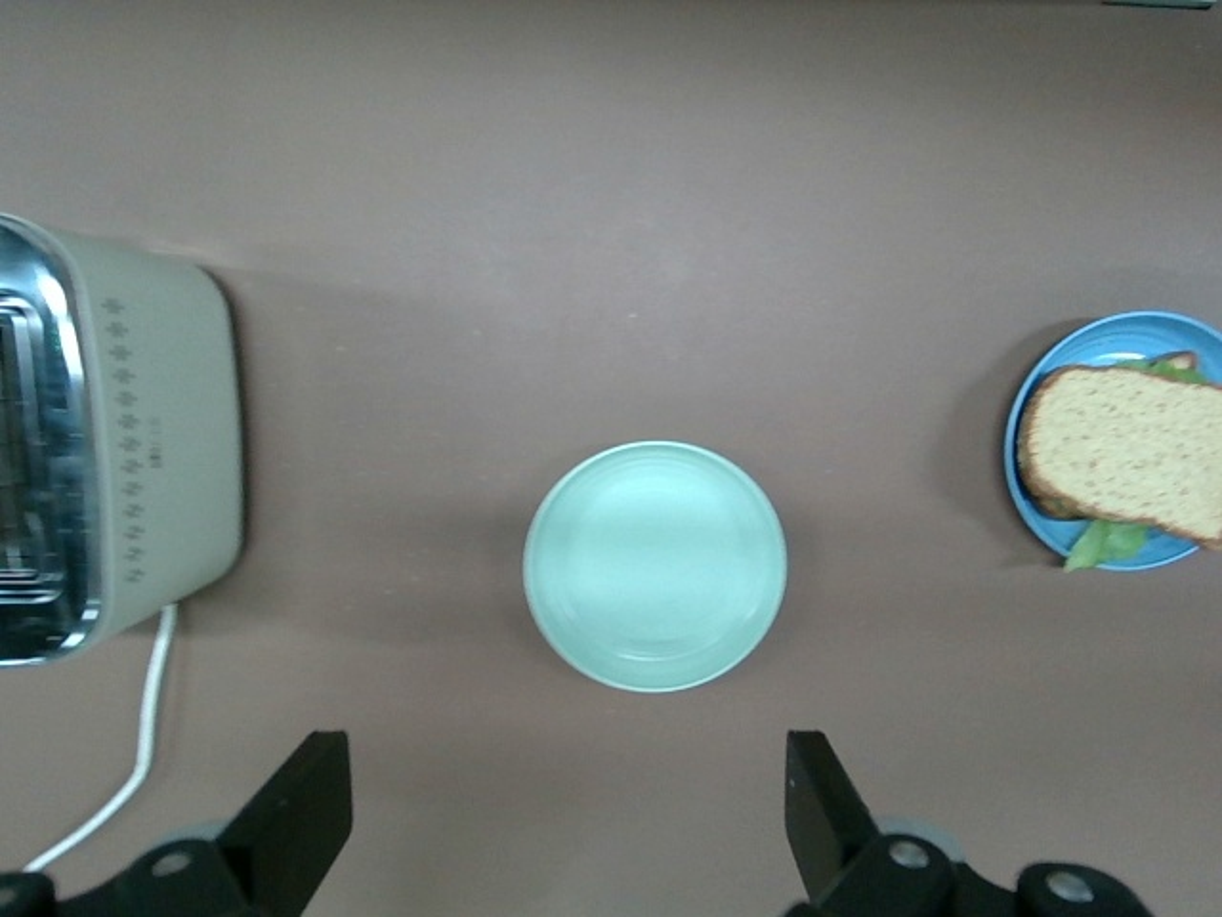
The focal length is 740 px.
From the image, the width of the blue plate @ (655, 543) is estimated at 20.3 cm.
